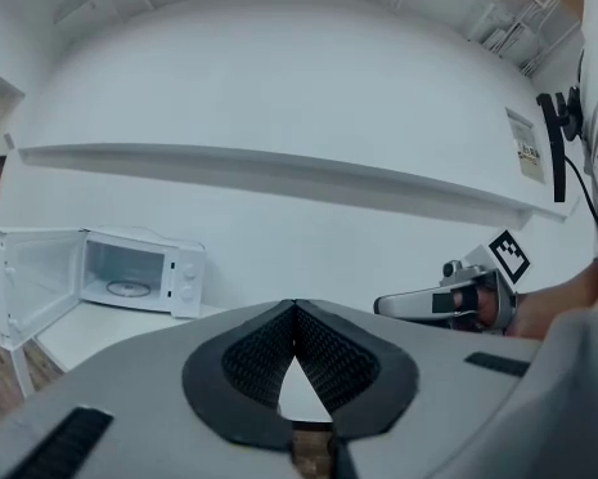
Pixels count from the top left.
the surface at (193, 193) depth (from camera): 95.9 cm
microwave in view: true
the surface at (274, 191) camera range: 96.1 cm
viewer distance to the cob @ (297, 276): no cob in view
